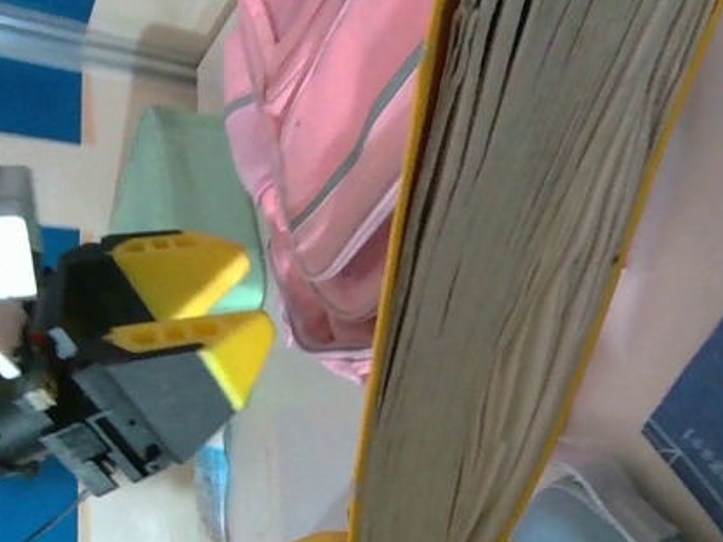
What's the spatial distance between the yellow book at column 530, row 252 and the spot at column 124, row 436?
It comes to 25.9 centimetres.

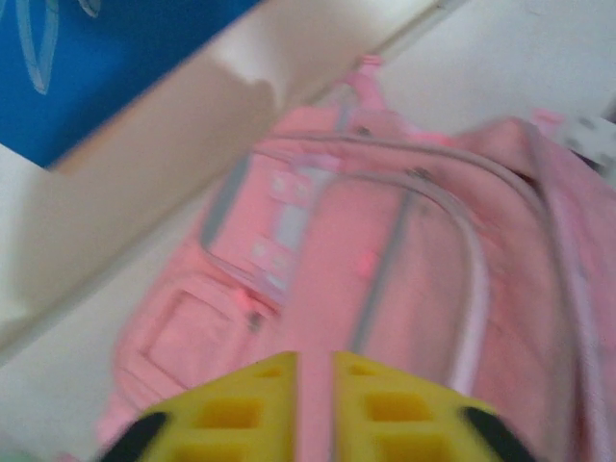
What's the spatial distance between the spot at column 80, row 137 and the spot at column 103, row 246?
It comes to 15.9 centimetres.

